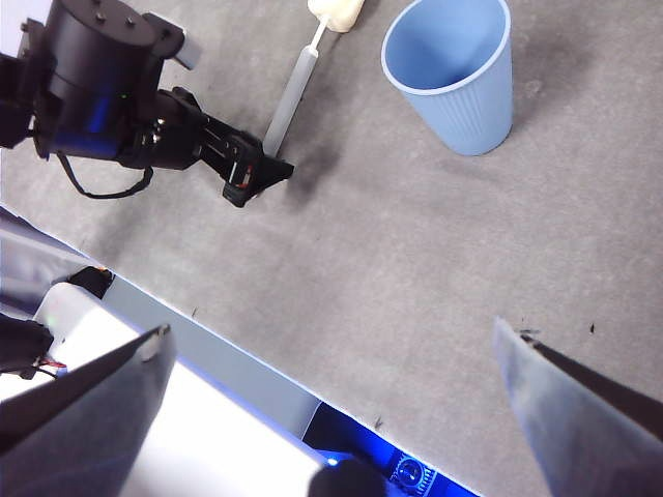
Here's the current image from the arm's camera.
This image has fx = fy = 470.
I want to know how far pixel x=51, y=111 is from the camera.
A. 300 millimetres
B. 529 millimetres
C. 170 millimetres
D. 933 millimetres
A
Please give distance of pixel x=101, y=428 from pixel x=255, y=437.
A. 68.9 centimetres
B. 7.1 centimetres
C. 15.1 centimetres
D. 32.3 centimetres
D
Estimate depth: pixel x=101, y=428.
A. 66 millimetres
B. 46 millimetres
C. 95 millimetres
C
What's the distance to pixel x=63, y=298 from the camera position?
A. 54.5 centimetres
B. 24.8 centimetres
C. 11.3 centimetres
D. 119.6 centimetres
A
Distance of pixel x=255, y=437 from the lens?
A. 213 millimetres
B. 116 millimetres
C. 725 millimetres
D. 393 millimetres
D
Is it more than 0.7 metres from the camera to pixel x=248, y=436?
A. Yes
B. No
B
